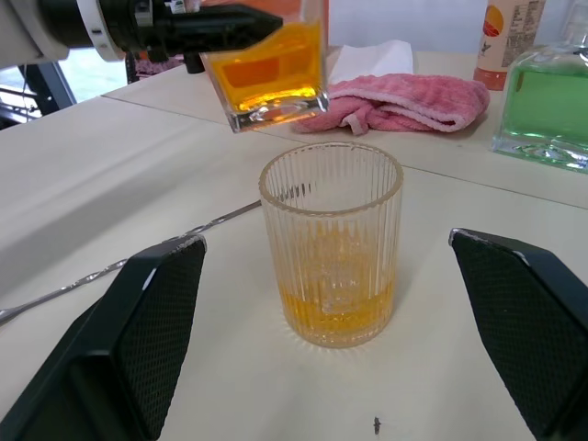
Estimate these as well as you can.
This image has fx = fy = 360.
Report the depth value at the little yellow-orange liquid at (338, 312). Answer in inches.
7.2
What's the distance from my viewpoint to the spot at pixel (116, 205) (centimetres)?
35.0
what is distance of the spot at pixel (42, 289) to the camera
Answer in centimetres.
26.6
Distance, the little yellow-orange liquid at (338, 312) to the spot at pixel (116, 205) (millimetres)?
265
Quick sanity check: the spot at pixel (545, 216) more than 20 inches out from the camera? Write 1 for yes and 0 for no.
0
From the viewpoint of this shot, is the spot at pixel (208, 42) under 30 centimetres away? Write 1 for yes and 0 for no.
1
